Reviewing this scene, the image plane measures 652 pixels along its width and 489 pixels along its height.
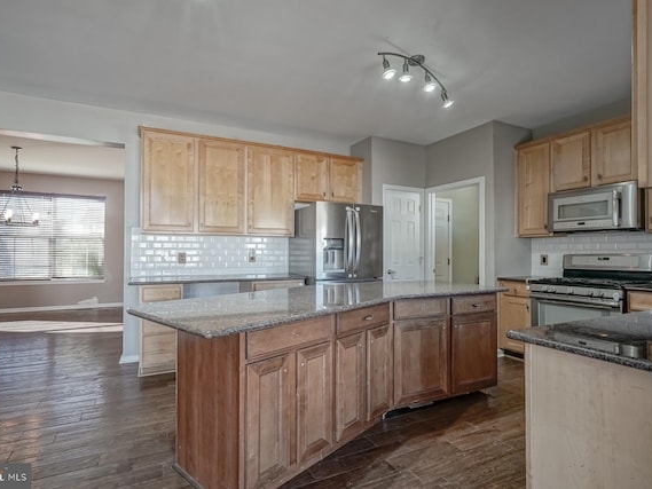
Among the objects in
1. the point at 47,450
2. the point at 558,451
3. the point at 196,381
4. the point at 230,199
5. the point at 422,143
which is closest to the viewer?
the point at 558,451

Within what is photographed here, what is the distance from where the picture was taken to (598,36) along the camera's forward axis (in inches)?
102

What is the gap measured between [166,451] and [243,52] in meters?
2.73

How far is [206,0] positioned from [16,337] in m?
5.18

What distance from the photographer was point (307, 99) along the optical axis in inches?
143

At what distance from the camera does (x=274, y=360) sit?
169 centimetres

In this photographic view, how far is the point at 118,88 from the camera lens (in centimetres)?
335

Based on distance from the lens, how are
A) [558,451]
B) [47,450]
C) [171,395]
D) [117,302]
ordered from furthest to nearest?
[117,302] > [171,395] > [47,450] > [558,451]

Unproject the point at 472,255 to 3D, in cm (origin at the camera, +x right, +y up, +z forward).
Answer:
(229, -18, 588)

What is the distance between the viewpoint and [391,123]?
14.3 ft

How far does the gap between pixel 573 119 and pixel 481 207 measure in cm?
134

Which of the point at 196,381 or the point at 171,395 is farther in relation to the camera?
the point at 171,395

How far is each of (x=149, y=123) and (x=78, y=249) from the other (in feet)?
15.5

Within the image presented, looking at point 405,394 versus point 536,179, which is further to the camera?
point 536,179

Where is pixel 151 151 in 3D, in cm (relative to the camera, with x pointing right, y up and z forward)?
(-179, 95, 378)

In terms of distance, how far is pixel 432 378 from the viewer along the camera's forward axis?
2.73 metres

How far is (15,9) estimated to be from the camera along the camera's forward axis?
2.25 m

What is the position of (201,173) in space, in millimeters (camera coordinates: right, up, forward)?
(-1360, 773, 4015)

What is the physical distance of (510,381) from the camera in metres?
3.36

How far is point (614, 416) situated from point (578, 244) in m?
3.66

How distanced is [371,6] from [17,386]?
407 cm

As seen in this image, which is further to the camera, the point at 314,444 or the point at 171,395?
the point at 171,395

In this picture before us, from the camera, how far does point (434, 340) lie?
273cm
